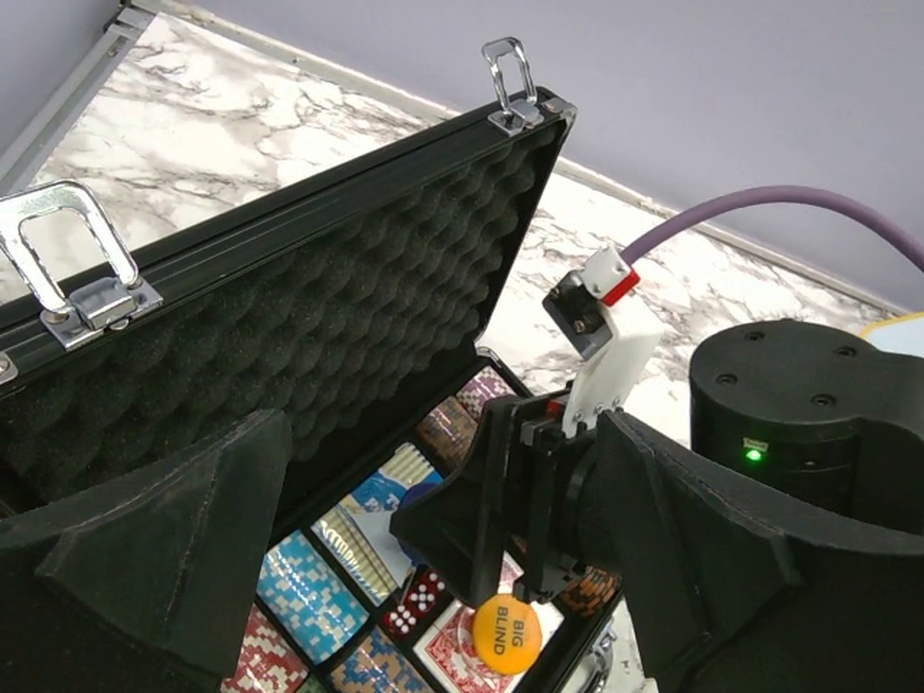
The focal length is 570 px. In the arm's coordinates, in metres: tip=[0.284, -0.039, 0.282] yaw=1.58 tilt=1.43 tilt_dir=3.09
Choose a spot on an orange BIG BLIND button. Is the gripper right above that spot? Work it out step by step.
Orange BIG BLIND button: pixel (506, 628)
Going straight down, the gripper lands at: (313, 570)
Offset right in the image ≈ 0.127 m
Offset up in the image ≈ -0.026 m
Image right, in the arm's axes = (cos(yaw), sin(yaw)) = (cos(1.58), sin(1.58)) = (-0.009, 1.000)
Image up, in the arm's axes = (-sin(yaw), cos(yaw)) = (-1.000, -0.009)
Move = offset right × image right + offset up × image up = 0.127 × (-0.009, 1.000) + (-0.026) × (-1.000, -0.009) = (0.025, 0.127) m
Target = tip + move = (0.284, -0.039) + (0.025, 0.127) = (0.309, 0.088) m
Distance to move = √(0.025² + 0.127²) = 0.129 m
Lined up (within 0.02 m)? 0.129 ≥ 0.02, so no
